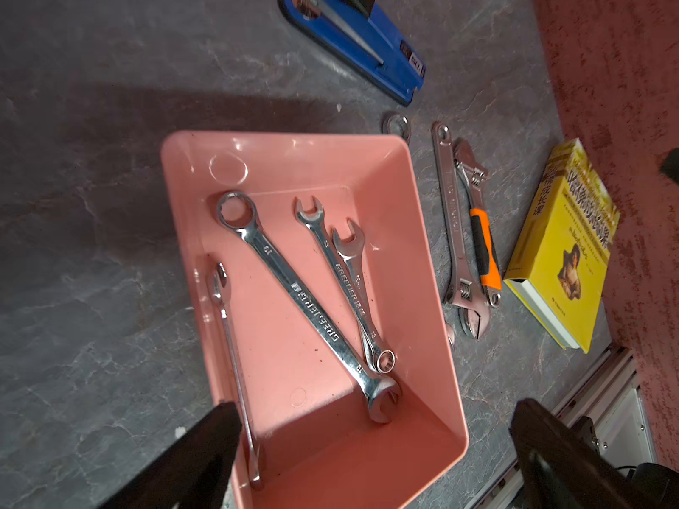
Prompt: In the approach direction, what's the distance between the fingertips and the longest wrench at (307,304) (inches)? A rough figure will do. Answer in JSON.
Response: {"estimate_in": 5}

